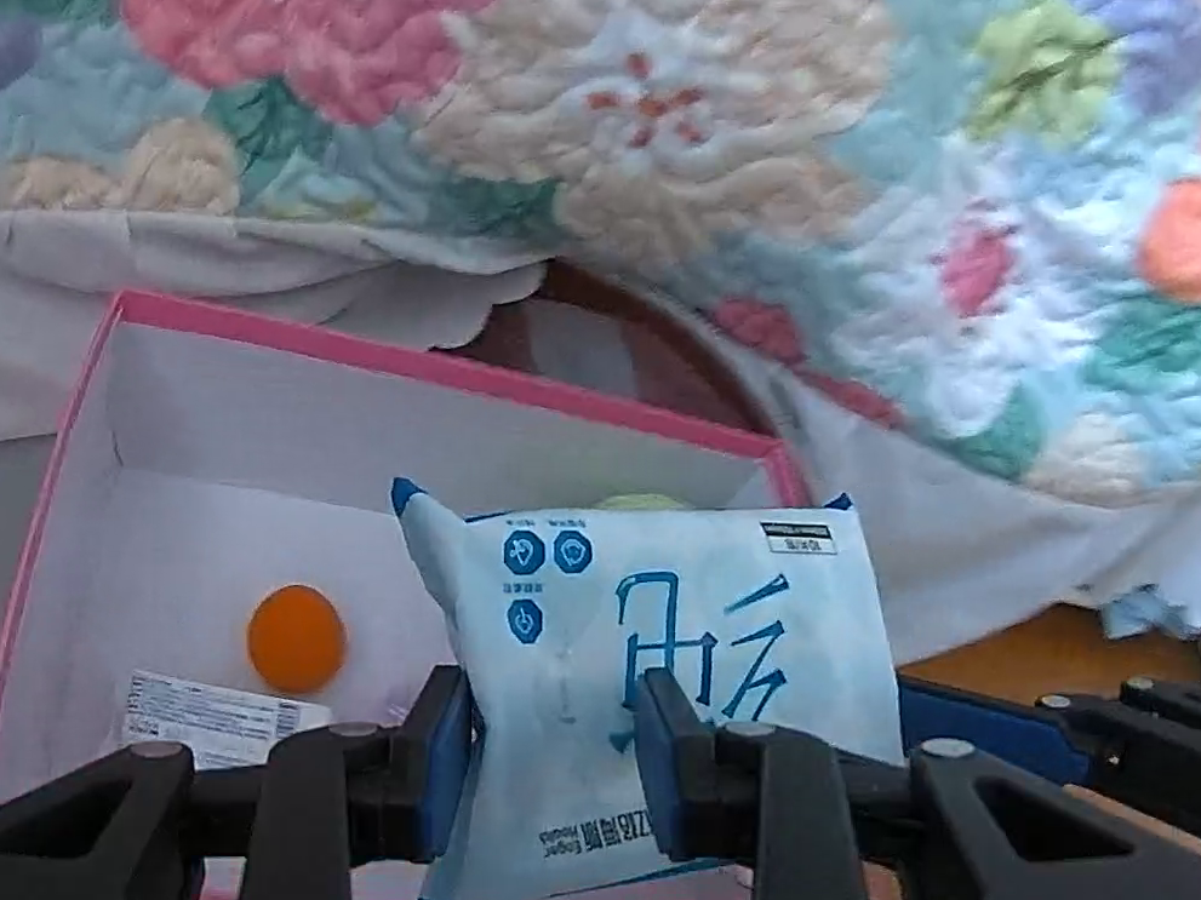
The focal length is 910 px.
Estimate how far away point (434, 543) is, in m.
0.15
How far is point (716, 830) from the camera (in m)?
0.10
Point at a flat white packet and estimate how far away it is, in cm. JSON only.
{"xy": [215, 716], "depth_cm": 30.4}
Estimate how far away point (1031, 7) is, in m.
0.25
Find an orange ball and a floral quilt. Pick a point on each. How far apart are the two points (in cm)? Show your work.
Orange ball: at (296, 635), depth: about 32.4 cm
Floral quilt: at (663, 35), depth: about 25.8 cm
Difference in the image plane: about 23.6 cm
Depth difference = 32.4 - 25.8 = 6.6 cm
Distance = sqrt(difference in the image plane^2 + depth difference^2) = sqrt(23.6^2 + 6.6^2) = 24.5 cm
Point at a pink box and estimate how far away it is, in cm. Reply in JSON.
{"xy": [51, 508], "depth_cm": 24.7}
